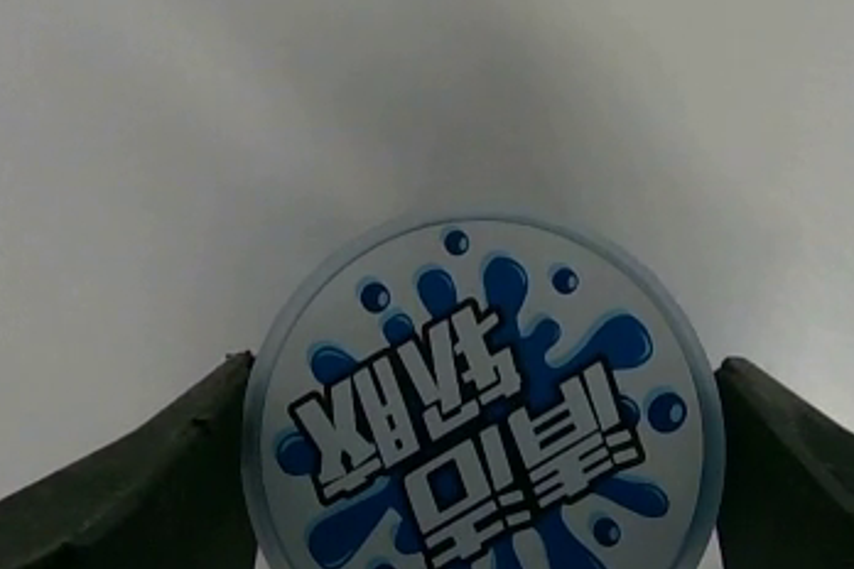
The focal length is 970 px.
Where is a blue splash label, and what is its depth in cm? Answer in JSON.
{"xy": [482, 408], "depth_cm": 12.0}
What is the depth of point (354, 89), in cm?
22.1
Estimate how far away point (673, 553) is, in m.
0.116
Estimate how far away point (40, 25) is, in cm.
22.9
